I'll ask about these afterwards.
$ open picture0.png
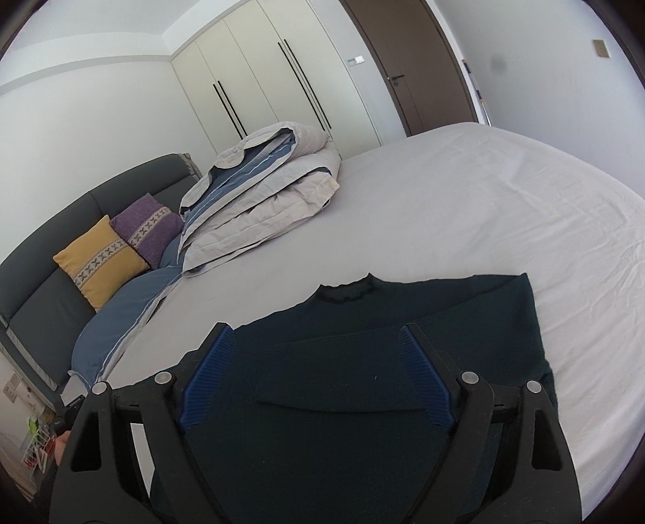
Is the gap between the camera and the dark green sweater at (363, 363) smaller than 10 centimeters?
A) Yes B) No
B

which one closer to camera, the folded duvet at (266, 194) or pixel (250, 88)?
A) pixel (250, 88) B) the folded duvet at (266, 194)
B

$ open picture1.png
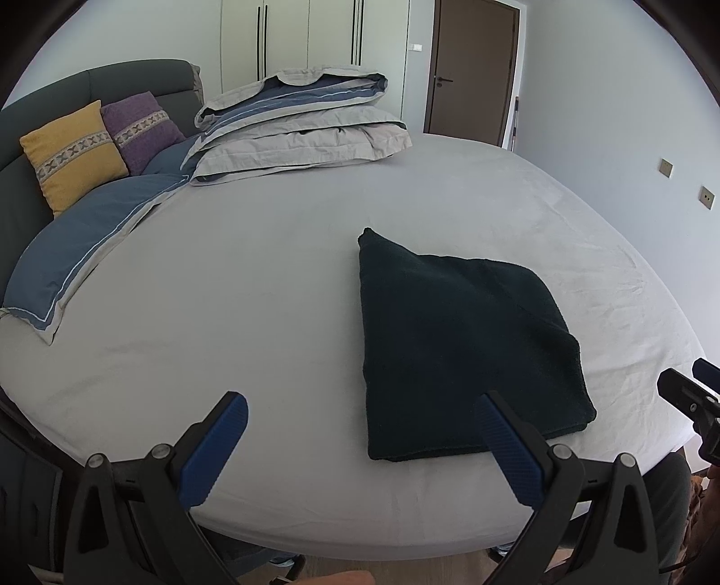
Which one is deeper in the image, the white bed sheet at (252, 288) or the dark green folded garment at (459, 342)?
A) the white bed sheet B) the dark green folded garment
A

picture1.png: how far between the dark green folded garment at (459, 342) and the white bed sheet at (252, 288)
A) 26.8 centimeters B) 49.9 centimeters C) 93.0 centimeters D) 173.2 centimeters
A

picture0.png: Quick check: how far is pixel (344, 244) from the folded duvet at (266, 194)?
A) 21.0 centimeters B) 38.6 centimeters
B

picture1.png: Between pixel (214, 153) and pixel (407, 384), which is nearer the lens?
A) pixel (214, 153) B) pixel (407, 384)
B

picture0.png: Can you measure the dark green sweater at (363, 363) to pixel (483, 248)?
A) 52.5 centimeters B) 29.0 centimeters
B

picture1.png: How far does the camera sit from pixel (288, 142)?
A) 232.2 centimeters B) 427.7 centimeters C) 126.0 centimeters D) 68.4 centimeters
D

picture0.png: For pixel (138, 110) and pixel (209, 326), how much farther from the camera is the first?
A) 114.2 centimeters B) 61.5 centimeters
A

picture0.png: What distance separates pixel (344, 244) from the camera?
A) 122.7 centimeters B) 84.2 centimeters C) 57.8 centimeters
C

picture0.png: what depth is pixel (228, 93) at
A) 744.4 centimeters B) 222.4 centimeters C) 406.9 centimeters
B

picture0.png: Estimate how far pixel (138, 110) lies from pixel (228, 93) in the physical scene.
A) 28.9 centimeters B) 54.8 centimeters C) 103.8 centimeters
C

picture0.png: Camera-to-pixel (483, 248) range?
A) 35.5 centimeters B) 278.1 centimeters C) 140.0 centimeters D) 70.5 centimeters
A

